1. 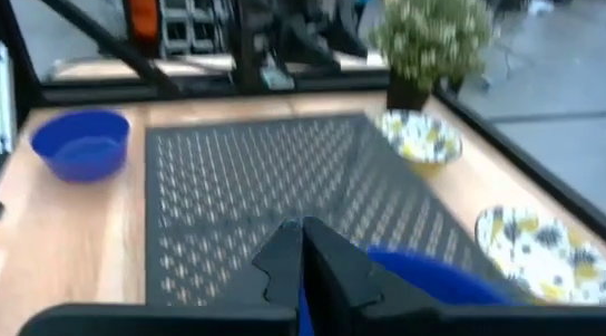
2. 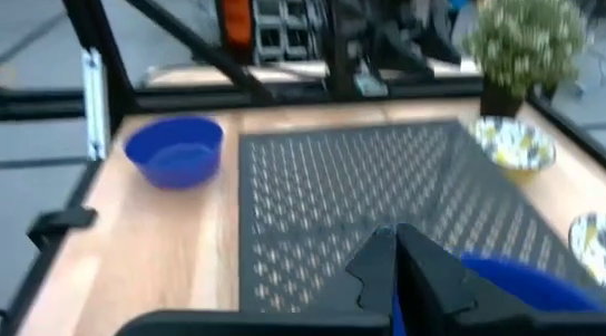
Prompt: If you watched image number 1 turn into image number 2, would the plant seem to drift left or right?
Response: right

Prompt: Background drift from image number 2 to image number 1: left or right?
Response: left

